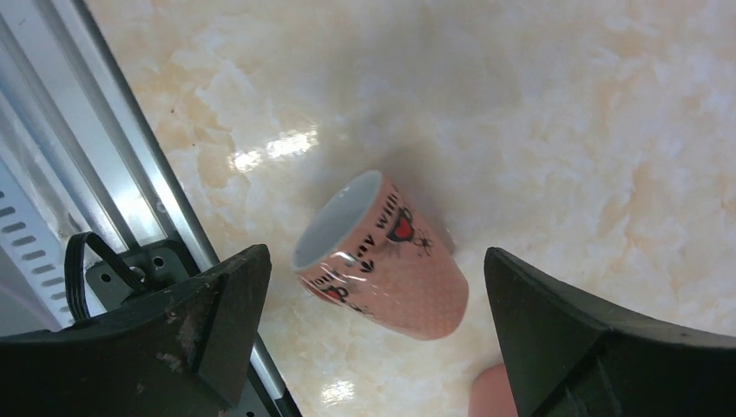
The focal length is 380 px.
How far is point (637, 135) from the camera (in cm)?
21.2
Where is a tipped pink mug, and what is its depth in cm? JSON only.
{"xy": [382, 261], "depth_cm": 17.2}
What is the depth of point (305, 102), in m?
0.211
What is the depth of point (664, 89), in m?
0.202
